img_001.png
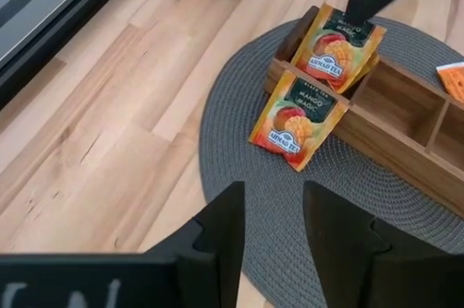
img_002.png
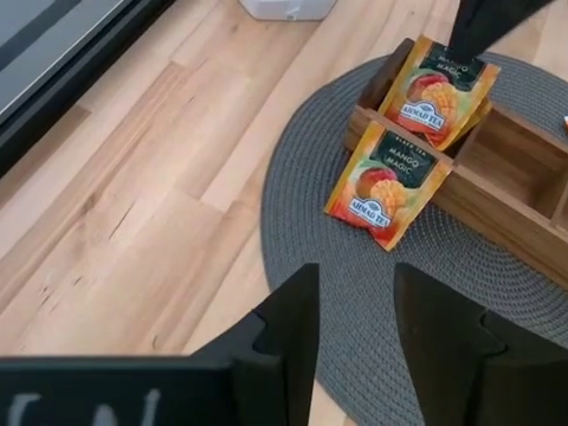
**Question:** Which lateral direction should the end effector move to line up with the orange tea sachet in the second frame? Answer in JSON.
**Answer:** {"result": "right"}

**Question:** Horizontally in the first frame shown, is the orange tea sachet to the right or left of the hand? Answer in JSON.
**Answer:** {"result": "right"}

